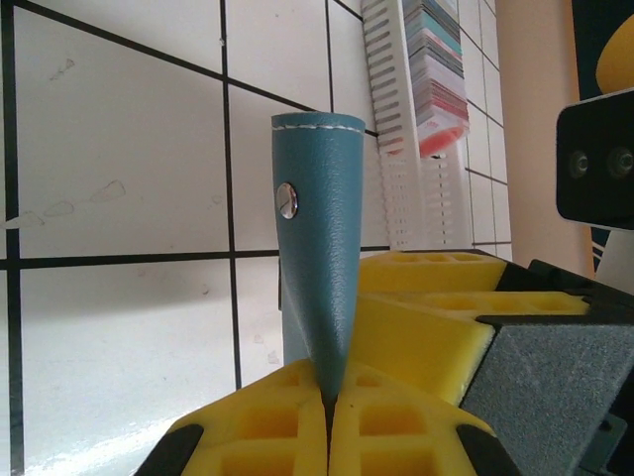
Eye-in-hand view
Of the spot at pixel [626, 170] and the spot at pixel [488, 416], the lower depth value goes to the spot at pixel [488, 416].
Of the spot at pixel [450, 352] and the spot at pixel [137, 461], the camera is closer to the spot at pixel [450, 352].
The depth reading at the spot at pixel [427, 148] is 14.3 inches.
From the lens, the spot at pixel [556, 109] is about 25.9 inches away.
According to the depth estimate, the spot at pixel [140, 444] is 6.8 inches from the camera.
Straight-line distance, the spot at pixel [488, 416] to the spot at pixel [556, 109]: 28.6 inches.
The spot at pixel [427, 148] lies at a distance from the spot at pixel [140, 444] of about 12.5 inches.
